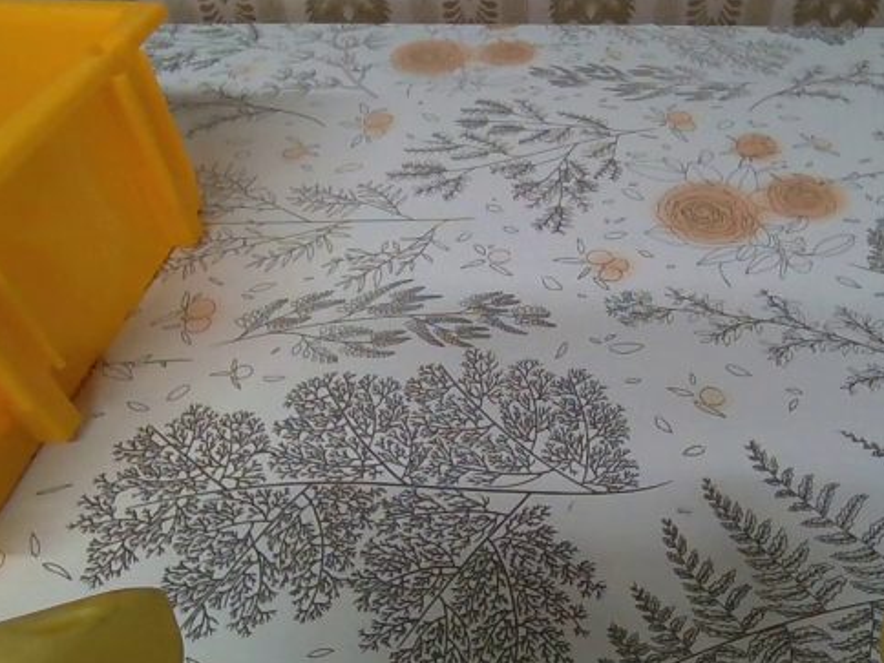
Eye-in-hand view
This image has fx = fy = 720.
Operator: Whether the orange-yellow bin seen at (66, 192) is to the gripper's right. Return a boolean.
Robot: False
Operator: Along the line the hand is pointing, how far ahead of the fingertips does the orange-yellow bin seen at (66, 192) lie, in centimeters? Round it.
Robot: 13
